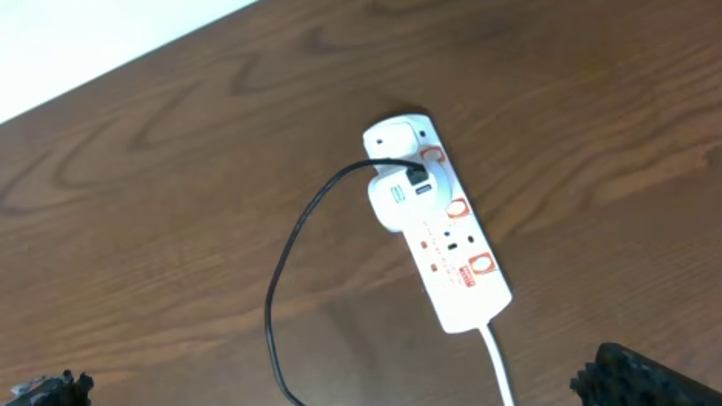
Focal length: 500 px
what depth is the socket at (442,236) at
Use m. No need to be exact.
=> 0.46 metres or so.
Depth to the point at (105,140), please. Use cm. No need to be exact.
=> It's about 57 centimetres away.
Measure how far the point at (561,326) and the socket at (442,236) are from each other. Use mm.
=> ~130 millimetres
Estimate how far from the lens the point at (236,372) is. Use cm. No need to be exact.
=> Depth: 48 centimetres.
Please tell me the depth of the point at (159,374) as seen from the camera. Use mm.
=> Roughly 493 millimetres from the viewpoint.
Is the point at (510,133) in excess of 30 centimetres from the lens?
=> yes
